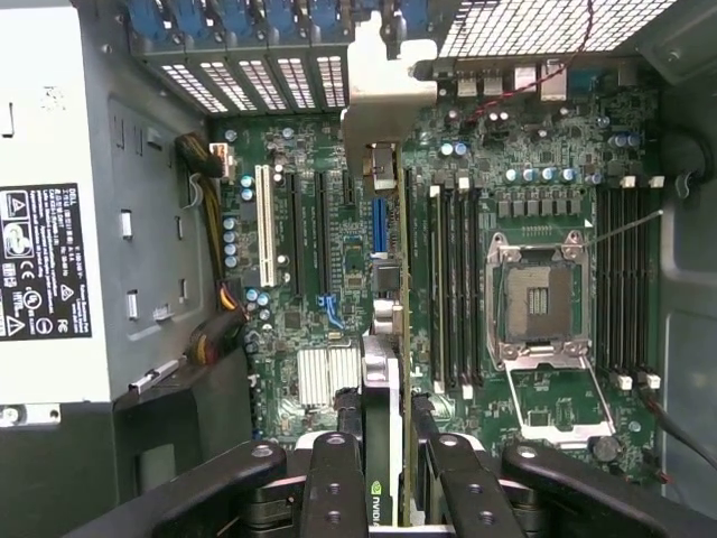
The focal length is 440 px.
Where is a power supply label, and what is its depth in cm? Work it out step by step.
Position in the image: (39, 263)
Edge pixels: (38, 185), (46, 339)
Size in pixels = sqrt((46 - 38)^2 + (339 - 185)^2) = 154 px
Physical size ≈ 6.4 cm
Depth = focal length * physical size / size in pixels = 440 * 6.4 / 154 = 18.3 cm
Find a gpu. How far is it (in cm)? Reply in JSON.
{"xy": [381, 377], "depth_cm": 13.5}
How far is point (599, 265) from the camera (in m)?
0.32
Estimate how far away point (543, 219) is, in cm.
32.2
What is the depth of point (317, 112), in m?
0.32
